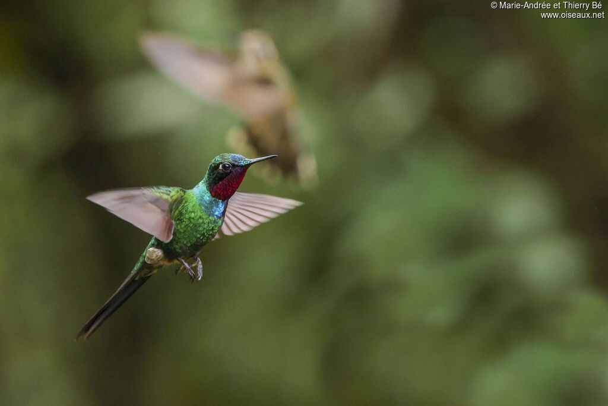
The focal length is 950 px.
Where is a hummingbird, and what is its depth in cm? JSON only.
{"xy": [186, 223], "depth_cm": 36.6}
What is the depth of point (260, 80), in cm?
48.4
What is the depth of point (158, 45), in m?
0.431
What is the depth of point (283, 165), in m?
0.440
